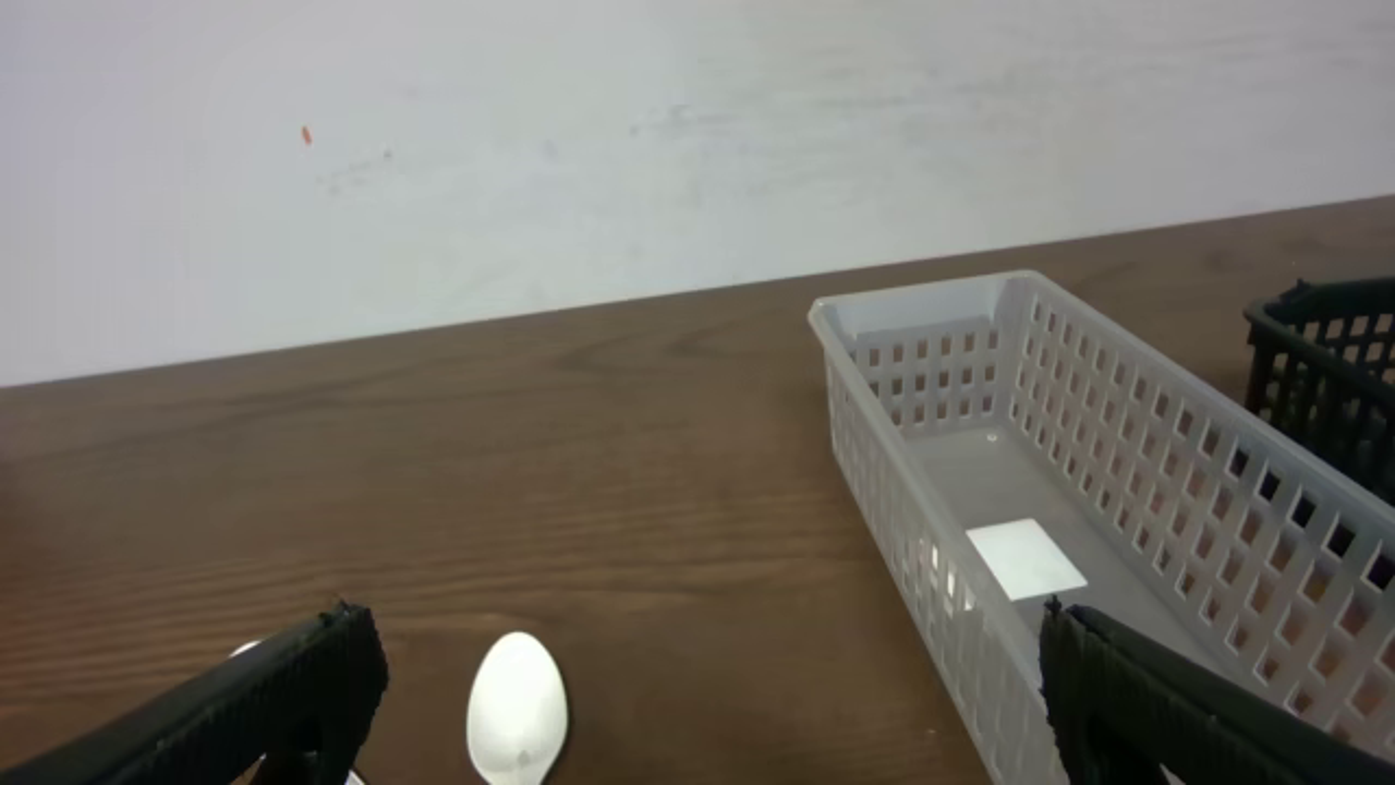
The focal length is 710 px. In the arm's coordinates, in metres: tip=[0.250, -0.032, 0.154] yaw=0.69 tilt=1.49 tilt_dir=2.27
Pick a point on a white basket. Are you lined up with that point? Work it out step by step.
White basket: at (1014, 415)
Where the gripper would land if it went straight down: below the image
Error right in the image ≈ 0.169 m
Error up in the image ≈ 0.282 m
Image right, in the arm's axes = (cos(yaw), sin(yaw)) = (cos(0.69), sin(0.69)) = (0.771, 0.637)
Image up, in the arm's axes = (-sin(yaw), cos(yaw)) = (-0.637, 0.771)
Move = error right · image right + error up · image up = 0.169 · (0.771, 0.637) + 0.282 · (-0.637, 0.771) = (-0.049, 0.325) m
Goal = tip + move = (0.250, -0.032) + (-0.049, 0.325) = (0.201, 0.293) m
Length of the move = √((-0.049)² + 0.325²) = 0.329 m
Lined up (within 0.02 m)? 0.329 ≥ 0.02, so no
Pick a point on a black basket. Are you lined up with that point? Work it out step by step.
Black basket: at (1319, 393)
Where the gripper would land if it went straight down: below the image
Error right in the image ≈ 0.276 m
Error up in the image ≈ 0.213 m
Image right, in the arm's axes = (cos(yaw), sin(yaw)) = (cos(0.69), sin(0.69)) = (0.771, 0.637)
Image up, in the arm's axes = (-sin(yaw), cos(yaw)) = (-0.637, 0.771)
Move = error right · image right + error up · image up = 0.276 · (0.771, 0.637) + 0.213 · (-0.637, 0.771) = (0.077, 0.340) m
Goal = tip + move = (0.250, -0.032) + (0.077, 0.340) = (0.327, 0.308) m
Length of the move = √(0.077² + 0.340²) = 0.349 m
Lined up (within 0.02 m)? 0.349 ≥ 0.02, so no
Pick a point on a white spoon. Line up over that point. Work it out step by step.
White spoon: at (515, 716)
Where the gripper would land if it went straight down: below the image
Error right in the image ≈ -0.086 m
Error up in the image ≈ 0.108 m
Image right, in the arm's axes = (cos(yaw), sin(yaw)) = (cos(0.69), sin(0.69)) = (0.771, 0.637)
Image up, in the arm's axes = (-sin(yaw), cos(yaw)) = (-0.637, 0.771)
Move = error right · image right + error up · image up = -0.086 · (0.771, 0.637) + 0.108 · (-0.637, 0.771) = (-0.135, 0.028) m
Goal = tip + move = (0.250, -0.032) + (-0.135, 0.028) = (0.115, -0.004) m
Length of the move = √((-0.135)² + 0.028²) = 0.138 m
Lined up before moving (within 0.02 m)? 0.138 ≥ 0.02, so no
